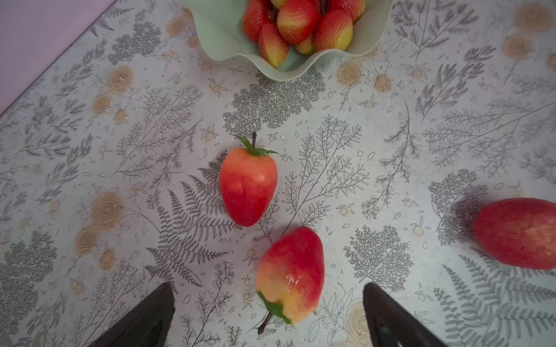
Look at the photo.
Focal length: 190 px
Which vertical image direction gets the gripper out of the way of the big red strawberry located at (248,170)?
down
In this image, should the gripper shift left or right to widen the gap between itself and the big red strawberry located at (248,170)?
right
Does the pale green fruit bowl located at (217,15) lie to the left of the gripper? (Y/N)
Y
